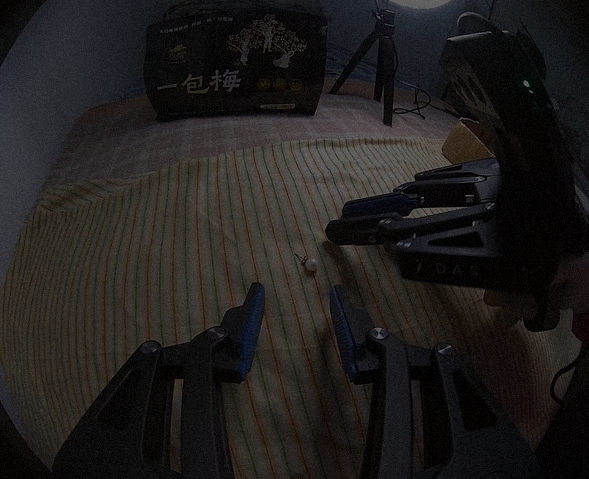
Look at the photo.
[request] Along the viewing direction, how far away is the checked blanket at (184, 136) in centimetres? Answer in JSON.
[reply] {"answer_cm": 22.3}
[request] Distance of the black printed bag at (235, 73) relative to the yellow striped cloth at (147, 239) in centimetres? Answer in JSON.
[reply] {"answer_cm": 22.0}
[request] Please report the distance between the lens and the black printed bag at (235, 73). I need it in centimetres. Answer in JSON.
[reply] {"answer_cm": 22.4}
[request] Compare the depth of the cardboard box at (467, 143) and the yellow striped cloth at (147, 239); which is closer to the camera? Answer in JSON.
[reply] {"answer": "yellow striped cloth"}
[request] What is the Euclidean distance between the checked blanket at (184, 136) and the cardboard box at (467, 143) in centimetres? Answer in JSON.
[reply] {"answer_cm": 36.1}
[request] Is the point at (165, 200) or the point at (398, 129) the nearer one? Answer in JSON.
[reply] {"answer": "point at (165, 200)"}
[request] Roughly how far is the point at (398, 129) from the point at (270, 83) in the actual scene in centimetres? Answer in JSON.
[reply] {"answer_cm": 21.0}
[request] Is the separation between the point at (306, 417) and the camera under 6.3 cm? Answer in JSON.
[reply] {"answer": false}
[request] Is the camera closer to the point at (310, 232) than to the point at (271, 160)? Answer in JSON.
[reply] {"answer": true}
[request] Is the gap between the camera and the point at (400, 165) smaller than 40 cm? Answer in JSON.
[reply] {"answer": true}
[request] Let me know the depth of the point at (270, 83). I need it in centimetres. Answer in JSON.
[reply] {"answer_cm": 23.9}
